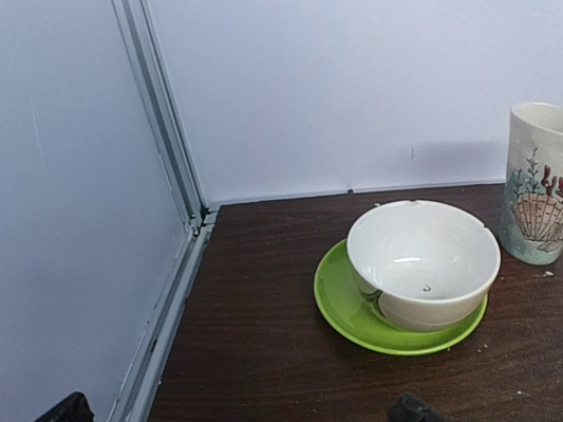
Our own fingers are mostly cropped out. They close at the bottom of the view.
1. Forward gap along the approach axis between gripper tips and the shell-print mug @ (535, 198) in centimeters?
16.5 cm
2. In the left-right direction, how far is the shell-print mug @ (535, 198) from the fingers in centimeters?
25.5 cm right
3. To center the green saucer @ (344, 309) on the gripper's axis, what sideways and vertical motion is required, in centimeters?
8.4 cm right and 8.0 cm down
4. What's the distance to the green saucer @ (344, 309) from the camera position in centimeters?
27.3 cm
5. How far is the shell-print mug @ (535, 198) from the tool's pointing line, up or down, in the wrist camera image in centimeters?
1.9 cm up
